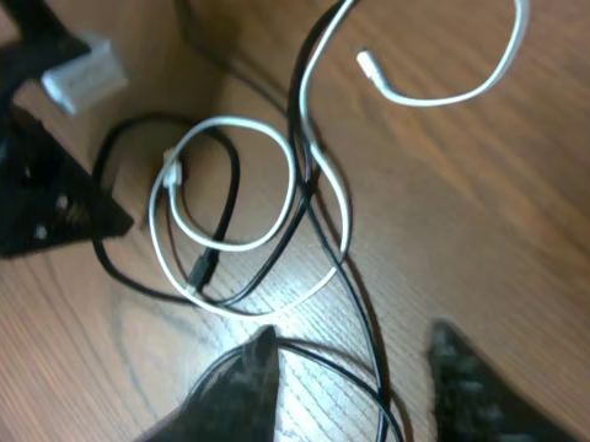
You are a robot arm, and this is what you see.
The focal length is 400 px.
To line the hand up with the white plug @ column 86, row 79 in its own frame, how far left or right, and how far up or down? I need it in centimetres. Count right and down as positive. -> -14.3, -5.1
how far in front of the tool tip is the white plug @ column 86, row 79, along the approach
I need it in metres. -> 0.157
